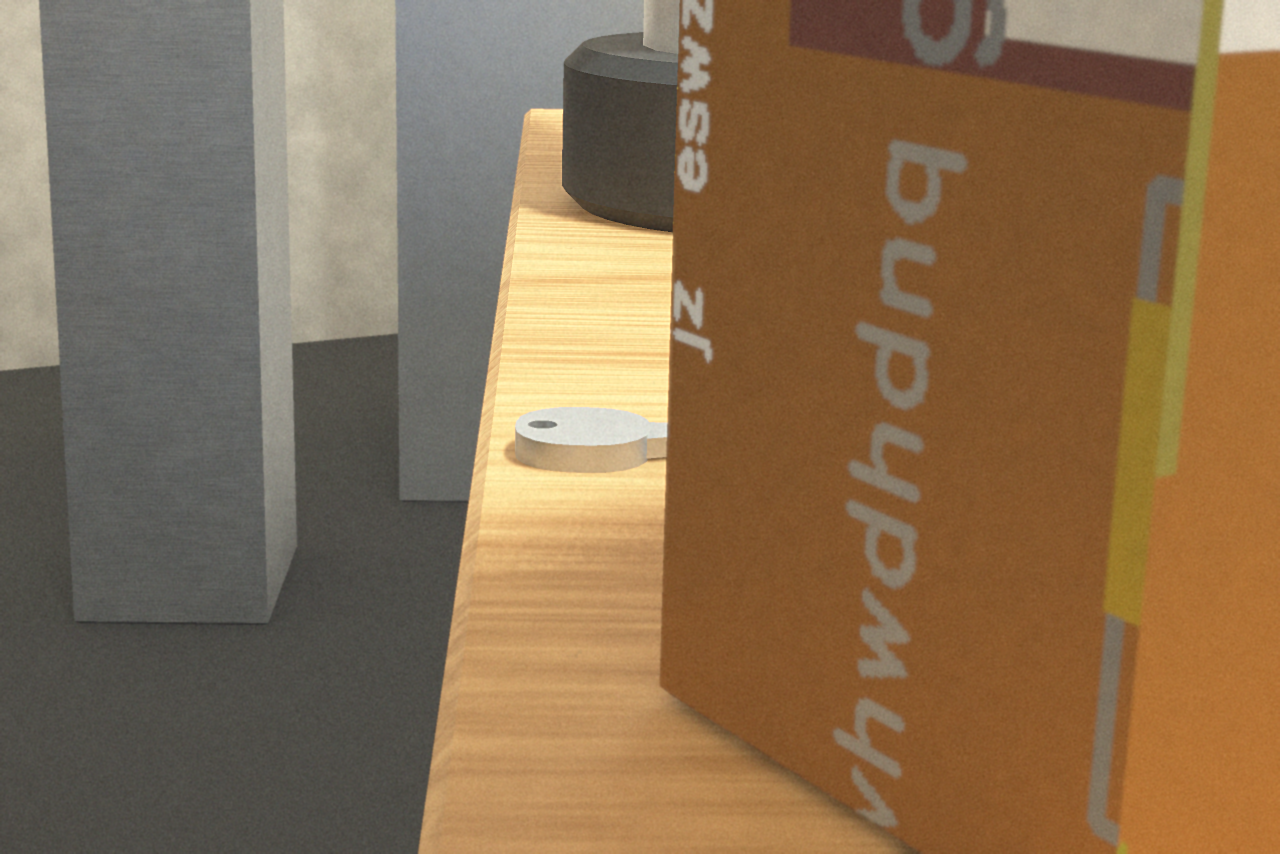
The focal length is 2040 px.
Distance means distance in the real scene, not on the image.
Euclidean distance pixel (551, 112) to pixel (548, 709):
0.42 meters
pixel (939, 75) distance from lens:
0.15 meters
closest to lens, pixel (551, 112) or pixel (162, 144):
Pixel (551, 112)
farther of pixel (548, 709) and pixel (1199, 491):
Pixel (548, 709)
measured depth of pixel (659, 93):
0.41 meters
